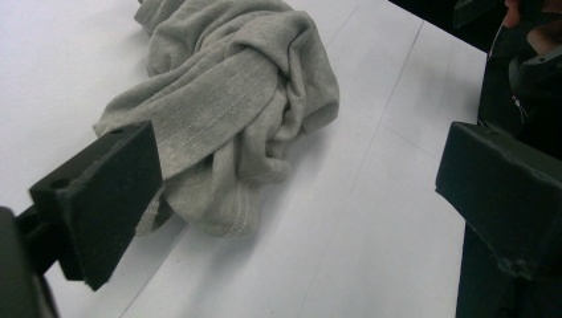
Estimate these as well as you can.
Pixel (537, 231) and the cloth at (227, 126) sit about 13.3 centimeters from each other.
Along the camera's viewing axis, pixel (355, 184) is 25.1 centimeters out.
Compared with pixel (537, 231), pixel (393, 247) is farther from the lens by 16.6 centimeters.
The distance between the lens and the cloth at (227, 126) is 15.9 centimeters.
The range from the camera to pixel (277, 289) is 19.0 centimeters.
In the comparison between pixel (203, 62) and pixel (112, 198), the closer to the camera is pixel (112, 198).
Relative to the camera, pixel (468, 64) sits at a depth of 40.0 centimeters.
